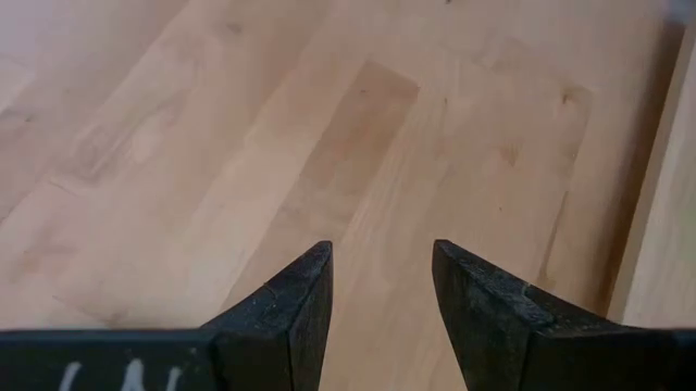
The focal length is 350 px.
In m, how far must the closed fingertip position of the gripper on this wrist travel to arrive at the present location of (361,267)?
0.13

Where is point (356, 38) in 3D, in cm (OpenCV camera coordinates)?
(0.4, -12.9, 28.2)

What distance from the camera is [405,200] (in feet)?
0.83

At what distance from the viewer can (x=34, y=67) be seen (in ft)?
0.78

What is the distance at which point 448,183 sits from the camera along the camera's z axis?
0.26 m

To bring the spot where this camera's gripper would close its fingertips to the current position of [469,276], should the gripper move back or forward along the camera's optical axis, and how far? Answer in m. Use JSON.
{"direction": "back", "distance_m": 0.031}

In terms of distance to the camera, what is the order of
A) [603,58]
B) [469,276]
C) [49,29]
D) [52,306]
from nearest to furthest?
[469,276] → [52,306] → [49,29] → [603,58]

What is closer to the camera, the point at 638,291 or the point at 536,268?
the point at 638,291

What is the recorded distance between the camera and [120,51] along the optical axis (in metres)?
0.25

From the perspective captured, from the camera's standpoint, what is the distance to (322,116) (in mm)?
260

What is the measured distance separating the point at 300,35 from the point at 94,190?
18.3 cm

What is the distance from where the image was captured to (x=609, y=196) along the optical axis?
28.1 centimetres

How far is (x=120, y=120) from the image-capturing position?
0.24 m

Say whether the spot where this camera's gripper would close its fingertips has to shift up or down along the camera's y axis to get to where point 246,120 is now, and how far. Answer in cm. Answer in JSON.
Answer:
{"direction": "up", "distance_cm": 7.5}

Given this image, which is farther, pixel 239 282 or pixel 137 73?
pixel 137 73

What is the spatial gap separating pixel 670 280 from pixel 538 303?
0.23m

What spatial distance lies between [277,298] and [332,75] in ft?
0.76

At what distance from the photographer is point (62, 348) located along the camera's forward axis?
0.04 m

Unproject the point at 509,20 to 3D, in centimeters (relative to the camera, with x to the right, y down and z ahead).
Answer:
(14.1, -16.0, 31.1)

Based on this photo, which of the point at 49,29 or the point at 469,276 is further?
the point at 49,29

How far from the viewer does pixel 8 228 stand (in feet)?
0.69

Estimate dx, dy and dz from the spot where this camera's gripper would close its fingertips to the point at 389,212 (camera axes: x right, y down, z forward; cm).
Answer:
(1.7, -1.0, 14.0)

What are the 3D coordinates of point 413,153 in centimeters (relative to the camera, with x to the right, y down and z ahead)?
(4.7, -3.4, 26.4)

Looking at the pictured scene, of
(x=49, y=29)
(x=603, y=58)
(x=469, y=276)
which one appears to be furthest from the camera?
(x=603, y=58)

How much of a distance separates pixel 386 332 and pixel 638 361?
0.20 m

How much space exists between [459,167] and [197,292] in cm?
20.1

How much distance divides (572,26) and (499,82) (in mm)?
105
